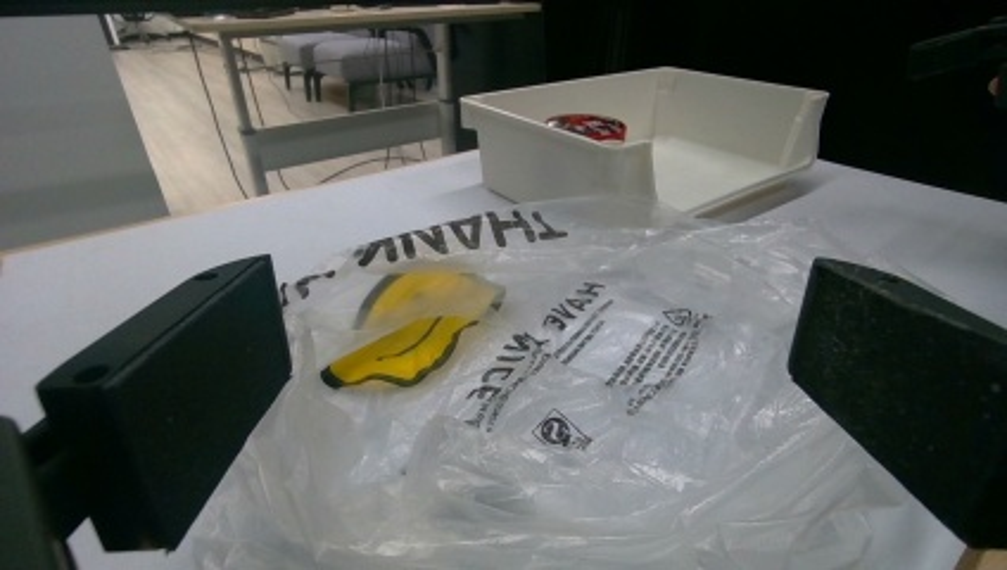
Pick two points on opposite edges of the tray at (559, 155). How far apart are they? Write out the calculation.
True size: about 34.4 cm
Opposite edges: (464, 124), (814, 152)
Size in the image = sqrt((814 - 464)^2 + (152 - 124)^2) = 351 px
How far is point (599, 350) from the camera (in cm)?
27.9
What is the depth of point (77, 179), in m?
1.32
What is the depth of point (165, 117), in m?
3.25
